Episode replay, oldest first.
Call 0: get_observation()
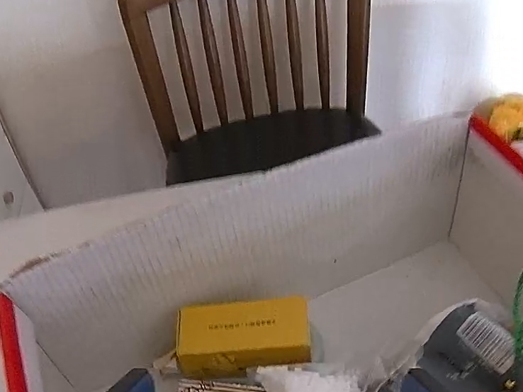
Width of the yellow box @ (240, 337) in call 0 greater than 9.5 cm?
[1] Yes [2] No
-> [2]
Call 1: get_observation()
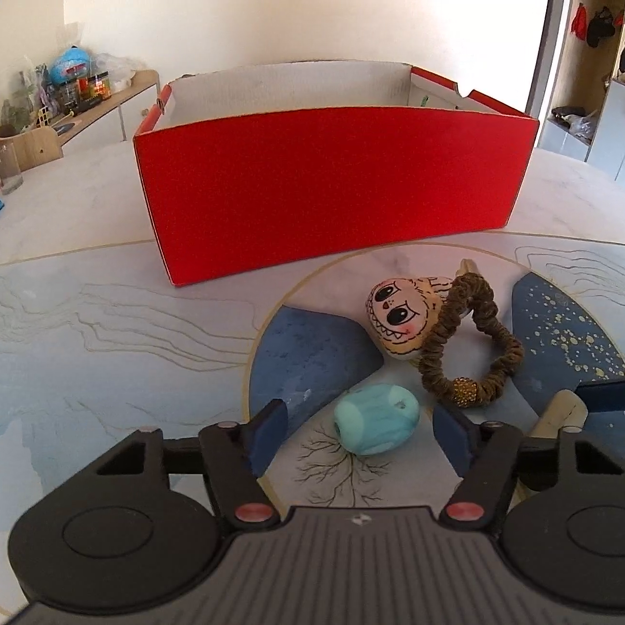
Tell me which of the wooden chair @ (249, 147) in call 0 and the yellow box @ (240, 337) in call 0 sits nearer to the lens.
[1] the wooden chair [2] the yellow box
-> [2]
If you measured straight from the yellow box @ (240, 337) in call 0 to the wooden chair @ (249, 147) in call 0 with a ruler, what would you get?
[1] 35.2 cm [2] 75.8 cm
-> [2]
